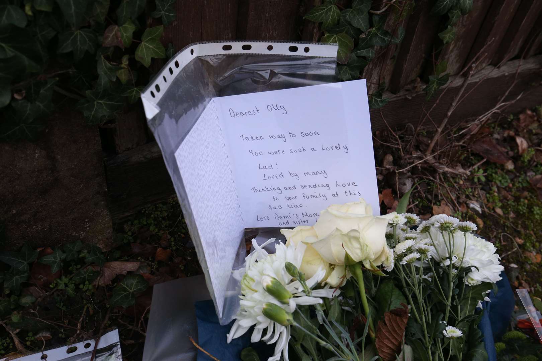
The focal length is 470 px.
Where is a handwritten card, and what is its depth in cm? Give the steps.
Pixel: (276, 163)
Edge pixels: (191, 208), (368, 112)
Apparent size = √((368 - 191)² + (208 - 112)²) = 201 px
Actual size ≈ 22.4 cm
Depth = focal length · actual size / apparent size = 470 · 22.4 / 201 = 52.4 cm
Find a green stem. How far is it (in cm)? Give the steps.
Pixel: (362, 294)
Edge pixels: (355, 263), (374, 339)
Apparent size = √((374 - 355)² + (339 - 263)²) = 78 px
Actual size ≈ 7.2 cm
Depth = focal length · actual size / apparent size = 470 · 7.2 / 78 = 43.4 cm
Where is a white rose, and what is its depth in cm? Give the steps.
Pixel: (309, 252)
Edge pixels: (293, 228), (323, 278)
Apparent size = √((323 - 293)² + (278 - 228)²) = 58 px
Actual size ≈ 5.6 cm
Depth = focal length · actual size / apparent size = 470 · 5.6 / 58 = 45.4 cm
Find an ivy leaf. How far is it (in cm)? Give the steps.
Pixel: (99, 105)
Edge pixels: (83, 111), (120, 98)
Apparent size = √((120 - 83)² + (111 - 98)²) = 39 px
Actual size ≈ 4.4 cm
Depth = focal length · actual size / apparent size = 470 · 4.4 / 39 = 53.0 cm
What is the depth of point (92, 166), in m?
0.60
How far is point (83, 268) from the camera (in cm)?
62.5
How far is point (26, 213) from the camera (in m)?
0.58
